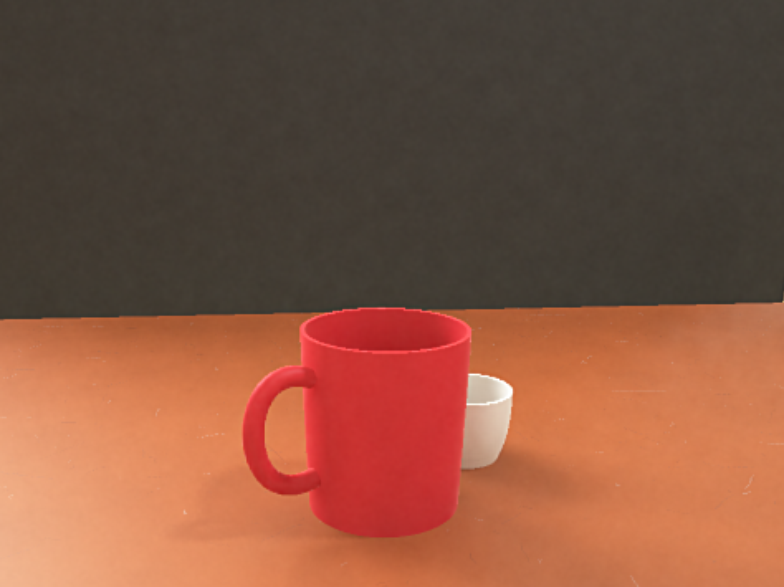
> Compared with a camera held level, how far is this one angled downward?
about 13°
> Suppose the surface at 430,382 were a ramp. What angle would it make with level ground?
about 89°
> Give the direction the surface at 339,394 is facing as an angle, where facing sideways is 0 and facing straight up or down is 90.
about 2°
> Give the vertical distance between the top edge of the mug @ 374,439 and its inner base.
about 89 mm
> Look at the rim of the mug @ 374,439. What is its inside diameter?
about 80 mm
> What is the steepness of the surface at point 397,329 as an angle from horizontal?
about 89°
